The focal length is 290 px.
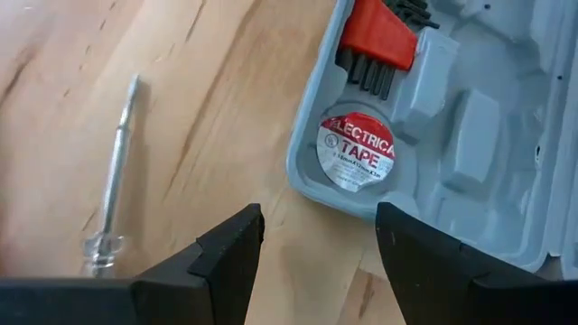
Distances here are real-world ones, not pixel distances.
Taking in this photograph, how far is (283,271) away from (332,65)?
8.5 cm

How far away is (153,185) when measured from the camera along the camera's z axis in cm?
11.2

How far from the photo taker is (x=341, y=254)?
0.415 ft

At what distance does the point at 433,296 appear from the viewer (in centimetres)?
6.9

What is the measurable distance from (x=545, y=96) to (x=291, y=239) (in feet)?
0.455

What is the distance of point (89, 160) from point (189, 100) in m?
0.042

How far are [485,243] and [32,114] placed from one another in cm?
18.9

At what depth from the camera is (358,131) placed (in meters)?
0.116

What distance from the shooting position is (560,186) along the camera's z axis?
12.6 cm

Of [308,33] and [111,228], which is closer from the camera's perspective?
[111,228]

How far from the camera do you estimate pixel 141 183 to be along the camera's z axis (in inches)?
4.37

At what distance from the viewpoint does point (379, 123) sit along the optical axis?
11.9cm

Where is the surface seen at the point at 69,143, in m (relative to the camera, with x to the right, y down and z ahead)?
(-0.081, -0.008, 0.105)

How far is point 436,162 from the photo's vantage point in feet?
0.440

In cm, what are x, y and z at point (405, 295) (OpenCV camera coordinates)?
(3.3, 3.7, 8.2)

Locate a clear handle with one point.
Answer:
(102,247)

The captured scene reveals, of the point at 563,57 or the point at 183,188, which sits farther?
the point at 563,57

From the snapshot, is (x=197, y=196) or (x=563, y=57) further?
(x=563, y=57)
